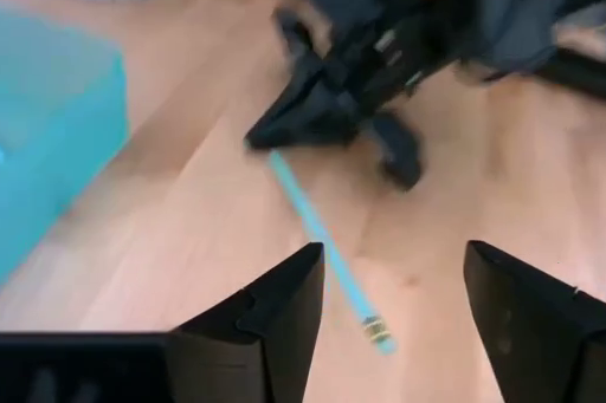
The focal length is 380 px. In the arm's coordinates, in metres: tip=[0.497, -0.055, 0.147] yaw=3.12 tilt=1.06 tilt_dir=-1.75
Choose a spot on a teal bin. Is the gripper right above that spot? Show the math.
Teal bin: pixel (47, 75)
Spot straight below the gripper: (307, 386)
Offset right in the image ≈ -0.209 m
Offset up in the image ≈ 0.192 m
Image right, in the arm's axes = (cos(yaw), sin(yaw)) = (cos(3.12), sin(3.12)) = (-1.000, 0.022)
Image up, in the arm's axes = (-sin(yaw), cos(yaw)) = (-0.022, -1.000)
Move = offset right · image right + offset up · image up = -0.209 · (-1.000, 0.022) + 0.192 · (-0.022, -1.000) = (0.205, -0.197) m
Goal = tip + move = (0.497, -0.055) + (0.205, -0.197) = (0.702, -0.252) m
Length of the move = √(0.205² + (-0.197)²) = 0.284 m
Lined up (within 0.02 m)? 0.284 ≥ 0.02, so no
